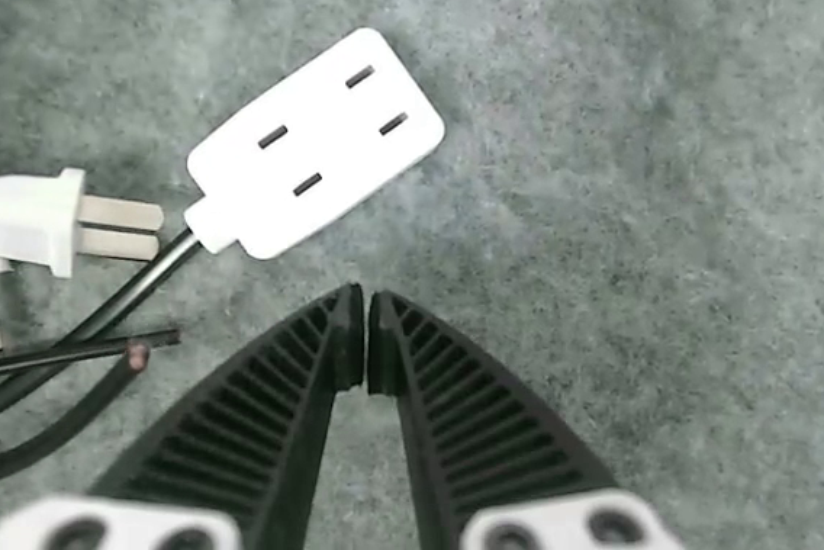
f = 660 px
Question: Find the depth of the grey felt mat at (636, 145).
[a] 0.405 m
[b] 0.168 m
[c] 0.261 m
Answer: b

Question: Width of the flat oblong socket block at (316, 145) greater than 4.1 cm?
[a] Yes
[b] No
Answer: b

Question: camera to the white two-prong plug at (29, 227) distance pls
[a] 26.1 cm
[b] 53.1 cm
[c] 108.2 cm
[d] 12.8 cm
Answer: d

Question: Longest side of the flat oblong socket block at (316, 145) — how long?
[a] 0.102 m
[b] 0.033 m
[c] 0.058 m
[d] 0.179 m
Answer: c

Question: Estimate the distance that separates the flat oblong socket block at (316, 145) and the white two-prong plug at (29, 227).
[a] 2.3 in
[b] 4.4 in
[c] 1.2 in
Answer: a

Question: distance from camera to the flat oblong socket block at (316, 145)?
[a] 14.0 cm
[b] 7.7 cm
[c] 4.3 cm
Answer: a

